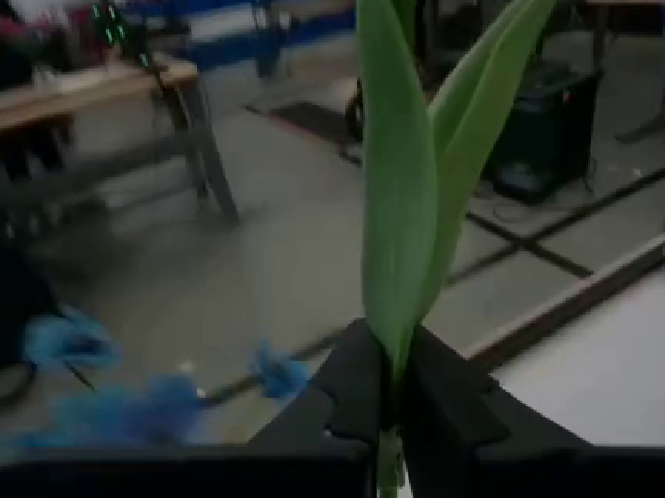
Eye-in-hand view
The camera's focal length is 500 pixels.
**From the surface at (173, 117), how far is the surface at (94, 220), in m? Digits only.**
0.90

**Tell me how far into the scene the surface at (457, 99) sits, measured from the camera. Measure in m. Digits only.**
0.09

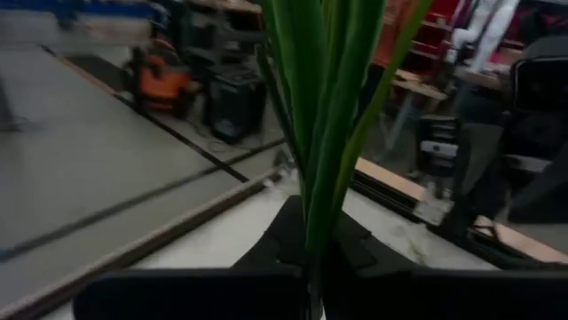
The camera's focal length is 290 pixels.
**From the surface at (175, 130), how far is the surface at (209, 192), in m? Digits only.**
0.97

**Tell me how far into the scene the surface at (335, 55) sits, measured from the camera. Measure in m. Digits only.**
0.07

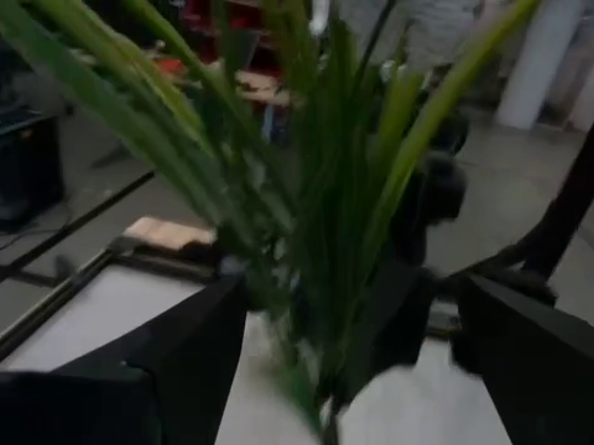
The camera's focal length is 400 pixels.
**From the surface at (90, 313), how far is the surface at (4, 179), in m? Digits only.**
2.03

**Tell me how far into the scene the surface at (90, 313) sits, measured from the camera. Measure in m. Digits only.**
0.65

